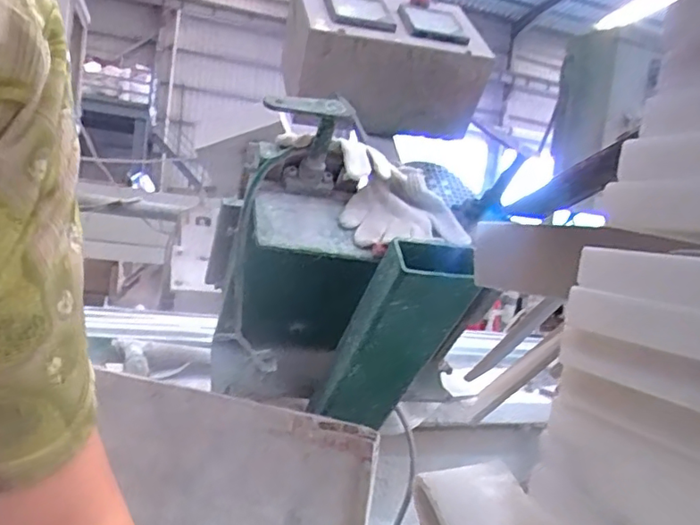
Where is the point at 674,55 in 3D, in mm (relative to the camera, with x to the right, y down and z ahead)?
(78, -49, 140)

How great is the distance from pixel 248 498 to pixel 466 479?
57.0cm

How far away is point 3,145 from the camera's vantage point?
0.686ft

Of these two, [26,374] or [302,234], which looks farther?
[302,234]

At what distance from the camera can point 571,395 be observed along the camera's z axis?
0.473 feet

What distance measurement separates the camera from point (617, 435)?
13.2 centimetres

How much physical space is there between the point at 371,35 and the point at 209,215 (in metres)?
1.13

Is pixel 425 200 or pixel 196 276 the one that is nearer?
pixel 425 200

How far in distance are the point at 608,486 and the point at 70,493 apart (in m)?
0.24

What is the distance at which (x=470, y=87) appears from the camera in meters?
0.81

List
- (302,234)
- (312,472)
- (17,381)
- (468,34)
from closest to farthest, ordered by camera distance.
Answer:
(17,381) → (302,234) → (312,472) → (468,34)

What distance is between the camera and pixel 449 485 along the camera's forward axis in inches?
8.84

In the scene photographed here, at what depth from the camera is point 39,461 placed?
0.813 ft

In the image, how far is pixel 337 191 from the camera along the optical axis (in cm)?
67.6

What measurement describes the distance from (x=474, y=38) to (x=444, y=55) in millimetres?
44

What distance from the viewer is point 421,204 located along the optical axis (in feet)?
2.30

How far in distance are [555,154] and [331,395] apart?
1.25 meters

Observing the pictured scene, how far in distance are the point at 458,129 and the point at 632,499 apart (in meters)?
0.77

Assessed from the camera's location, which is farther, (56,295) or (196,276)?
(196,276)

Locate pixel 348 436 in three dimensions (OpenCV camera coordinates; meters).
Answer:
(-0.002, 0.205, 0.690)

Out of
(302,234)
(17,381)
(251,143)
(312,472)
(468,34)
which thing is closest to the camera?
(17,381)

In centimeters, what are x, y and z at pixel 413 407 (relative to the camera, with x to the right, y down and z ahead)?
(11.4, 25.8, 104.3)

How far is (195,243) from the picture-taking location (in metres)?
1.75
